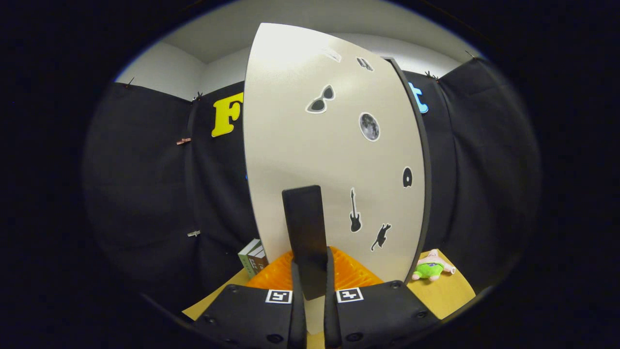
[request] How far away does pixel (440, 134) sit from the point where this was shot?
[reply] Looks like 29.8 inches.
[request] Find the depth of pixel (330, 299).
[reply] Roughly 2.5 inches from the viewpoint.
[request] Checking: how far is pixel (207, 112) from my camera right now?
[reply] Estimated at 30.4 inches.
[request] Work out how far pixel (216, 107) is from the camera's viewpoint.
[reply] The camera is 30.2 inches from pixel (216, 107).
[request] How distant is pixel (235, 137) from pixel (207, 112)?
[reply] Just about 13.6 inches.
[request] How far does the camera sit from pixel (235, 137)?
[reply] Maybe 31.4 inches.
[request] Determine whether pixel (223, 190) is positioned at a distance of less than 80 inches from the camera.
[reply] Yes
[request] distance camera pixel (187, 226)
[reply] Pixel (187, 226) sits about 26.9 inches away.
